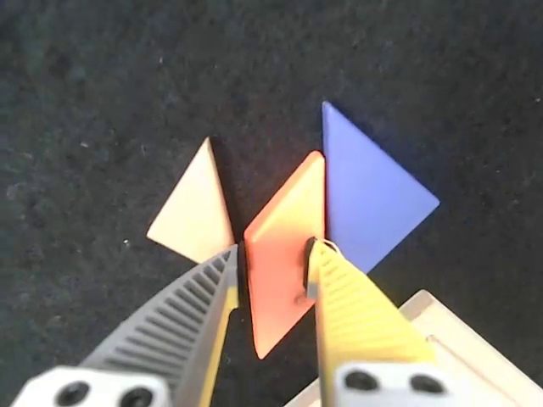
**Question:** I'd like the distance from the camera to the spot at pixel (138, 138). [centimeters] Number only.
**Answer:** 11.1

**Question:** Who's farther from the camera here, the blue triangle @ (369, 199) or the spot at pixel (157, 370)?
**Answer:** blue triangle @ (369, 199)

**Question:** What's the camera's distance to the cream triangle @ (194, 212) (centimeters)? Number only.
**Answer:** 11.8

